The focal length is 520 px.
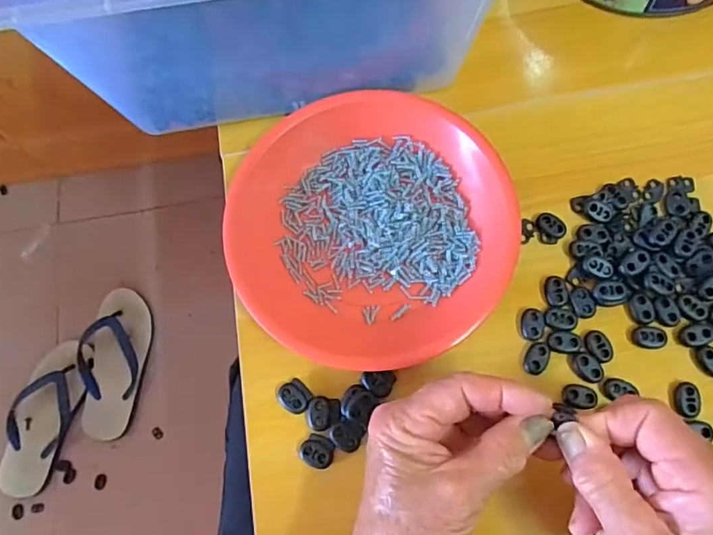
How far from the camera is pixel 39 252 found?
3.000ft

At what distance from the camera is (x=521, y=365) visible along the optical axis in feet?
1.122

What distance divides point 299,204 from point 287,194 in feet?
0.041

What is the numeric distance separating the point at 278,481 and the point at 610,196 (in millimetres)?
299

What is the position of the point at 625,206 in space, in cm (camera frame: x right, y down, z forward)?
(19.1, -4.4, 36.1)

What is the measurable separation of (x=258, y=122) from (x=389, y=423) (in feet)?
0.880

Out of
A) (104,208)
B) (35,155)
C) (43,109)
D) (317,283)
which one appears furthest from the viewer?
(104,208)

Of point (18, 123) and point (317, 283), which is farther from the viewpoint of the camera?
point (18, 123)

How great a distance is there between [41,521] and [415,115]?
83.2cm

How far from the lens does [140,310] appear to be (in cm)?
87.3

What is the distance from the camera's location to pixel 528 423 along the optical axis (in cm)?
26.6

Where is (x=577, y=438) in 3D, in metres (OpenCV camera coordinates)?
(0.111, 0.085, 0.256)

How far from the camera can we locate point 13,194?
37.34 inches

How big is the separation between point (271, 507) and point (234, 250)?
0.169 metres

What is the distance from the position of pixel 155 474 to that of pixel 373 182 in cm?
66.3

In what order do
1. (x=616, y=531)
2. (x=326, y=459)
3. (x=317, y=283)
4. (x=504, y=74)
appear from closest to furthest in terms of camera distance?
(x=616, y=531), (x=326, y=459), (x=317, y=283), (x=504, y=74)

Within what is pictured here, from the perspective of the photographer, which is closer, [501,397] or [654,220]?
[501,397]

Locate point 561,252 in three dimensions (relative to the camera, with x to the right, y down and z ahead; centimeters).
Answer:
(14.6, -1.1, 36.2)

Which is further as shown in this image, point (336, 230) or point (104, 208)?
point (104, 208)

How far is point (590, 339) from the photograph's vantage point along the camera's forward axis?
342 mm

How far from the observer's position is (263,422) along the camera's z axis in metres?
0.345

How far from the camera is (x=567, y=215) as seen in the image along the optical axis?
0.366m

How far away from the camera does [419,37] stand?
1.077 feet
